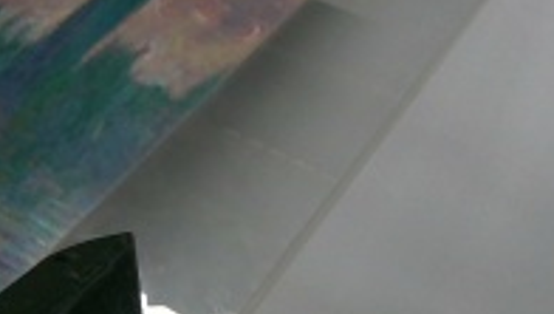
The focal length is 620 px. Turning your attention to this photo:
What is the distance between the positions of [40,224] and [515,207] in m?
0.13

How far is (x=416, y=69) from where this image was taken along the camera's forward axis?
21.1 centimetres

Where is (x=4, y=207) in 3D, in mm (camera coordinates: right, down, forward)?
(-63, 12, 154)

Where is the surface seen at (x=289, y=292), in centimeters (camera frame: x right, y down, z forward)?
(0.4, 4.0, 17.9)

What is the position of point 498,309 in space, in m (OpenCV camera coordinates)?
(0.062, 0.043, 0.164)

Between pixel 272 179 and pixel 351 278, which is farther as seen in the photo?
pixel 272 179

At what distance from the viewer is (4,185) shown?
0.520 feet

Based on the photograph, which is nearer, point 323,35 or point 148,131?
point 148,131

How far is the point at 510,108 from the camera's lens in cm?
19.6

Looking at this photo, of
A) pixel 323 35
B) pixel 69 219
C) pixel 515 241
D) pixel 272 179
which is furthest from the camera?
pixel 323 35

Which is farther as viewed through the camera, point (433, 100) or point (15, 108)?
point (433, 100)

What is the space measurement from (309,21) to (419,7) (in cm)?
4.0

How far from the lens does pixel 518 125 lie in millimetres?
192

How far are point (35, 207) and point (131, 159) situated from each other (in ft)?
0.08

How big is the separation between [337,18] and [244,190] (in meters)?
0.08

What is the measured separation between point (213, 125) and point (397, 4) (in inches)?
3.17

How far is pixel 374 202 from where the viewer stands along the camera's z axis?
0.620 ft

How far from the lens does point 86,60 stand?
18.5cm

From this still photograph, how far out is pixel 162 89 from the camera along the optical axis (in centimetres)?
17.5

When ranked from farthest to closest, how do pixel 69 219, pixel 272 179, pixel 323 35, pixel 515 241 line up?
pixel 323 35 → pixel 272 179 → pixel 515 241 → pixel 69 219

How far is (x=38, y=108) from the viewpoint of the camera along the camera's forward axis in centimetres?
17.4

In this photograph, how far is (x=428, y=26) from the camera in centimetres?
21.9

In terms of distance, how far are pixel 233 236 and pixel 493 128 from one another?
90 millimetres
